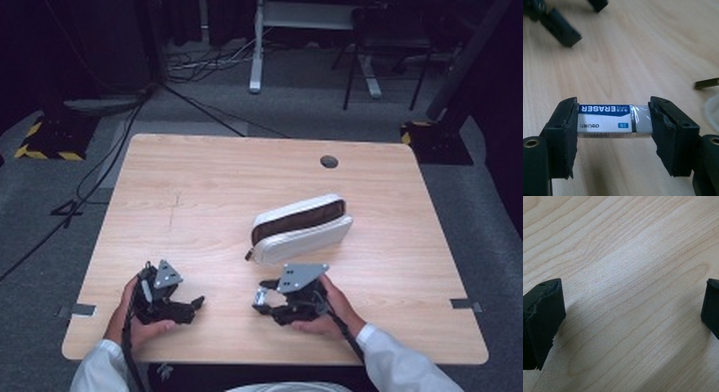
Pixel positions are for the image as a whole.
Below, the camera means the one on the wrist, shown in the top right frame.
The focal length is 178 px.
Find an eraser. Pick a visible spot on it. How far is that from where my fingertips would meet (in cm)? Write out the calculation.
Where the fingertips would meet: pixel (613, 108), depth ≈ 11.2 cm
Eraser: pixel (612, 120), depth ≈ 9.1 cm
Ahead = object depth - fingertip depth = 9.1 - 11.2 = -2.1 cm
Right of the fingertips ≈ -0.2 cm
Down from the fingertips ≈ 0.5 cm
Distance = √(ahead² + right² + down²) = √((-2.1)² + (-0.2)² + 0.5²) = 2.2 cm
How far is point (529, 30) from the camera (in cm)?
21.4
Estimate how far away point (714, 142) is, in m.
0.065
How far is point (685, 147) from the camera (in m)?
0.070
